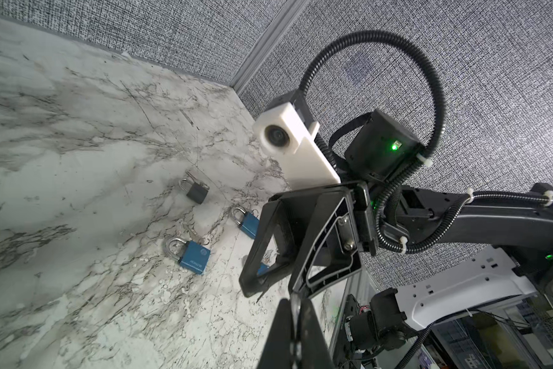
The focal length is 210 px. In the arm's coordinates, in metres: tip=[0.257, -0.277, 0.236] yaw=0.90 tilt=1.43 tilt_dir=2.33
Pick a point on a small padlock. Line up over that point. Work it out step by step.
Small padlock: at (192, 260)
Spot straight below the gripper: (291, 312)
Offset right in the picture ≈ 0.015 m (measured in the arm's xy plane; from this camera angle, the point appears left of the landing spot)
Offset up in the picture ≈ 0.139 m
Picture right, in the arm's axes = (cos(yaw), sin(yaw)) = (cos(0.90), sin(0.90)) = (0.622, 0.783)
Picture up, in the arm's axes = (-sin(yaw), cos(yaw)) = (-0.783, 0.622)
Move = offset right * picture right + offset up * picture up = 0.015 * (0.622, 0.783) + 0.139 * (-0.783, 0.622) = (-0.100, 0.098) m
Goal = tip + move = (0.257, -0.277) + (-0.100, 0.098) = (0.157, -0.179) m
Length of the move = sqrt((-0.100)^2 + 0.098^2) = 0.140 m
Lined up before the move (within 0.02 m)? 0.140 >= 0.02, so no
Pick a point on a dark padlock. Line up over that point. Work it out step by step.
Dark padlock: at (194, 188)
Spot straight below the gripper: (291, 312)
Offset right in the picture ≈ -0.028 m
Offset up in the picture ≈ 0.260 m
Picture right, in the arm's axes = (cos(yaw), sin(yaw)) = (cos(0.90), sin(0.90)) = (0.622, 0.783)
Picture up, in the arm's axes = (-sin(yaw), cos(yaw)) = (-0.783, 0.622)
Move = offset right * picture right + offset up * picture up = -0.028 * (0.622, 0.783) + 0.260 * (-0.783, 0.622) = (-0.221, 0.140) m
Goal = tip + move = (0.257, -0.277) + (-0.221, 0.140) = (0.036, -0.137) m
Length of the move = sqrt((-0.221)^2 + 0.140^2) = 0.262 m
Lined up before the move (within 0.02 m)? 0.262 >= 0.02, so no
